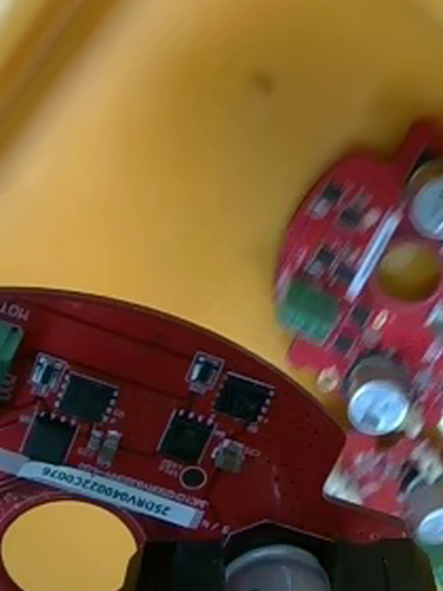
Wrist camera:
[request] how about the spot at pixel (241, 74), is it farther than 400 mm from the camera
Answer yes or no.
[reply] no
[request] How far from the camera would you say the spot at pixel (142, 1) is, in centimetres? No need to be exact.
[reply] 20 cm
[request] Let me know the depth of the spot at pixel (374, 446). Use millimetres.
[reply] 261 mm
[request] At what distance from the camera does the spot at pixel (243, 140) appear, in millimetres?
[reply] 222 mm
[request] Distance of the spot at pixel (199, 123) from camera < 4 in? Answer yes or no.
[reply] no
